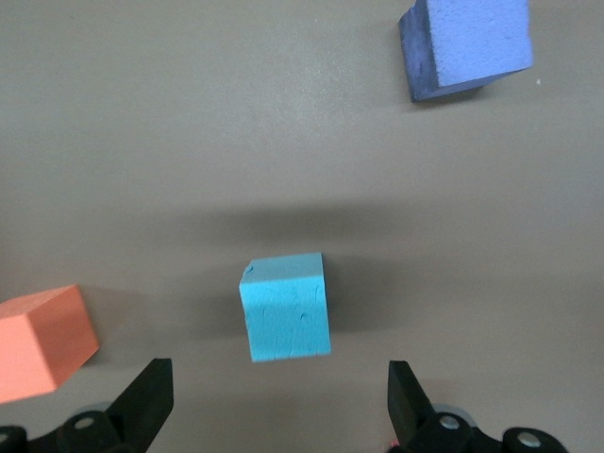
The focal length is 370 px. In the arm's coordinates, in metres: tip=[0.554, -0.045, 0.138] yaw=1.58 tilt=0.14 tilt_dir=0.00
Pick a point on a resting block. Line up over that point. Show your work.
Resting block: pixel (281, 288)
Spot straight below the gripper: (289, 292)
Gap right in the picture ≈ -0.005 m
Gap up in the picture ≈ 0.003 m
Picture right, in the arm's axes = (cos(yaw), sin(yaw)) = (cos(1.58), sin(1.58)) = (-0.009, 1.000)
Picture up, in the arm's axes = (-sin(yaw), cos(yaw)) = (-1.000, -0.009)
Move = gap right × picture right + gap up × picture up = -0.005 × (-0.009, 1.000) + 0.003 × (-1.000, -0.009) = (-0.003, -0.005) m
Target = tip + move = (0.554, -0.045) + (-0.003, -0.005) = (0.551, -0.050) m
Distance to move = √((-0.003)² + (-0.005)²) = 0.006 m
Lined up already (within 0.02 m)? 0.006 < 0.02, so yes
